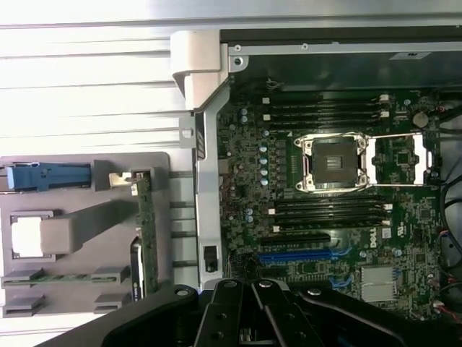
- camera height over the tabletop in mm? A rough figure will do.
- About 375mm
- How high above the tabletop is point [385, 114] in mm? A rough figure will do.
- About 31mm
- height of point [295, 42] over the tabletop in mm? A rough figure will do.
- About 164mm
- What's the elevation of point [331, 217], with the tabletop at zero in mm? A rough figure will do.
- About 17mm
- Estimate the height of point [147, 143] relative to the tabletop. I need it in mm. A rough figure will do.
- About 0mm
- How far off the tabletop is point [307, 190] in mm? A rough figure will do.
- About 17mm
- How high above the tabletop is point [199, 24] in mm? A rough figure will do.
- About 0mm
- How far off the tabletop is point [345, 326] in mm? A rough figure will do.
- About 288mm
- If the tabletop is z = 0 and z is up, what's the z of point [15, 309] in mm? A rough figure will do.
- About 31mm
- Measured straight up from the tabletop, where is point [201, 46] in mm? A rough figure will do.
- About 168mm
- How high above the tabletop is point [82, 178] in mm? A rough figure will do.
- About 62mm
